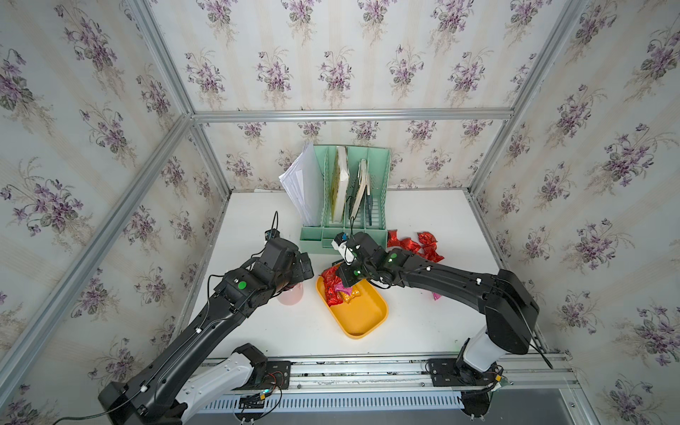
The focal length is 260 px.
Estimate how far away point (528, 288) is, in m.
0.939
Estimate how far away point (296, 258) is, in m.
0.643
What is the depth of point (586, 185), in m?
0.726
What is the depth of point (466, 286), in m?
0.485
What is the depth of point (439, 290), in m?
0.529
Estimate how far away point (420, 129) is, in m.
1.062
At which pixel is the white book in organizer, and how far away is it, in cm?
(341, 173), 91.0 cm
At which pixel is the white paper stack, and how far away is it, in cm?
(303, 180), 92.0 cm
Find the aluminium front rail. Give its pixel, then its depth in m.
(522, 370), 0.765 m
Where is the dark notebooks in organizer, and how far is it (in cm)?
(361, 188), 97.7 cm
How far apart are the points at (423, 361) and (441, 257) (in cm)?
35.9
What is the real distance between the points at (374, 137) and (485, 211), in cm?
62.9
